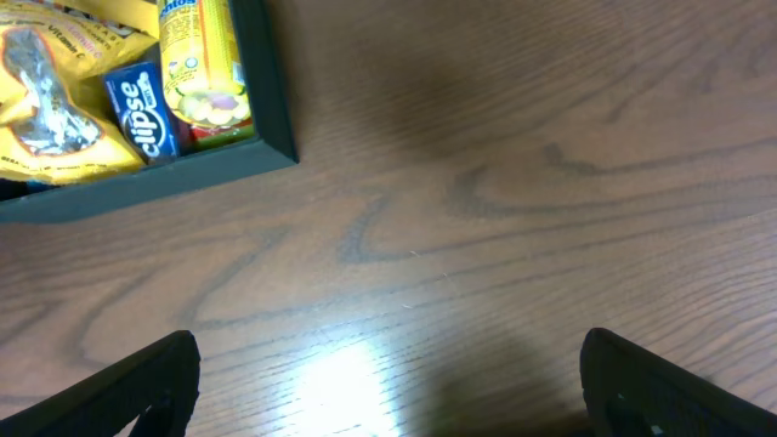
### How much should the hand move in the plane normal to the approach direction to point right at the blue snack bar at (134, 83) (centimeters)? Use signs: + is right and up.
[-16.8, 4.4]

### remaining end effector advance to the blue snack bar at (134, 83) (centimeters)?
20.0

